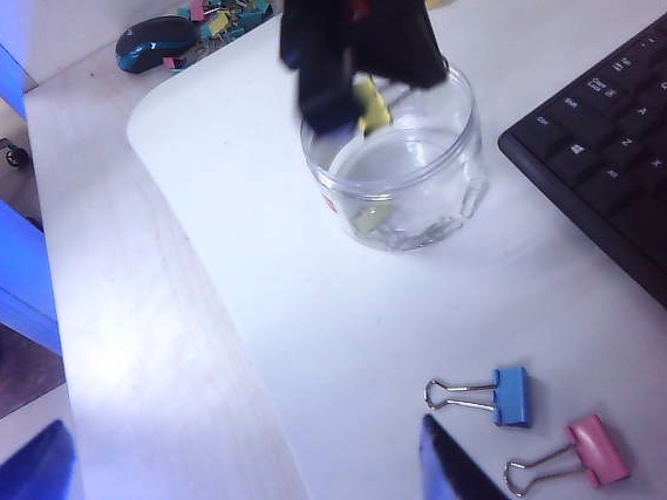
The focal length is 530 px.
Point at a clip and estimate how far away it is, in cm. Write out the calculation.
Position in the image: (509, 388)
Opposite edges: (424, 396), (528, 396)
Span in pixels = 528 - 424 = 104 px
Physical span: about 4.8 cm
Distance = focal length * physical span / span in pixels = 530 * 4.8 / 104 = 24.5 cm
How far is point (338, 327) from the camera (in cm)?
30.6
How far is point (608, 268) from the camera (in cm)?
27.4
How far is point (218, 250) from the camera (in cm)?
36.7
